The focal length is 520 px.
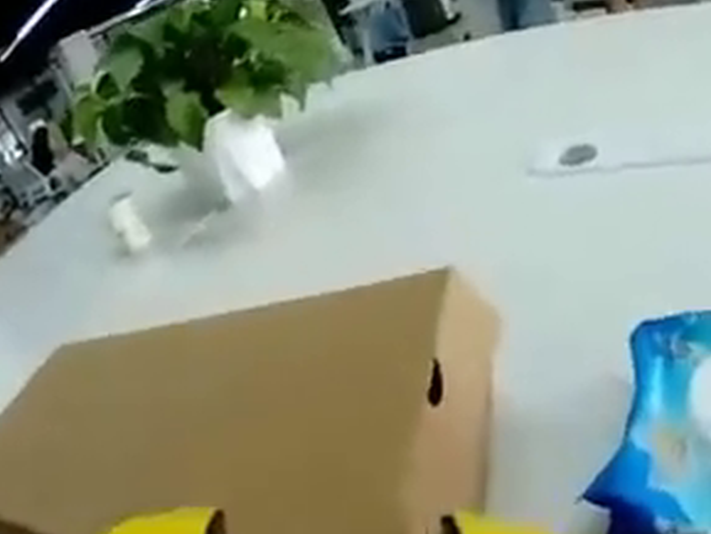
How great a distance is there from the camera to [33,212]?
4602mm

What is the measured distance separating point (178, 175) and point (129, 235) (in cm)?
35.7

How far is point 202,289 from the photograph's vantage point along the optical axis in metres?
0.54

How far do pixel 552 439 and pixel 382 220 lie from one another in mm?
301

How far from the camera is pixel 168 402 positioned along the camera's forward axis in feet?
0.68

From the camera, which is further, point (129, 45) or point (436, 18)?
point (436, 18)

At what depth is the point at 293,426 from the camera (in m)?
0.17

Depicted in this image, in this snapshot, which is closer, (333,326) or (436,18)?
(333,326)

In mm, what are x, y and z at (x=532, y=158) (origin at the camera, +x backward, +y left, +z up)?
(-479, -174, 106)

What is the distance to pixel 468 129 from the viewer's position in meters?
0.60

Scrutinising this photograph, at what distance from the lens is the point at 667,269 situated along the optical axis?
0.29 meters

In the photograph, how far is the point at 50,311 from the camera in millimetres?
715

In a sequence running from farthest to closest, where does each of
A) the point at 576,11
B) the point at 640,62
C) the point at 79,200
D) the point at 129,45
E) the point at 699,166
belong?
the point at 576,11, the point at 79,200, the point at 640,62, the point at 129,45, the point at 699,166

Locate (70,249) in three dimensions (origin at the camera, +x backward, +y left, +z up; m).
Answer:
(-0.979, 0.603, 0.038)

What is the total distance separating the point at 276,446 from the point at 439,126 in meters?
0.55

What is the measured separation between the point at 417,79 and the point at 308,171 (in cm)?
32.3

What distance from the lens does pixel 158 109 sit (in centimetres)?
59.6

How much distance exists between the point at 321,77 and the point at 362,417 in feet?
1.87

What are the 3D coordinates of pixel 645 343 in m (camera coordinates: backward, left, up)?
(-0.210, -0.134, -0.034)

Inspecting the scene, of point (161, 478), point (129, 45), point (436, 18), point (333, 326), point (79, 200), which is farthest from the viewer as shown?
point (436, 18)

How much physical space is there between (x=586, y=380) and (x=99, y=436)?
0.821 ft

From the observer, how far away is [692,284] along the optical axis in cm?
27.2

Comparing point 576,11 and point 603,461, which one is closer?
point 603,461
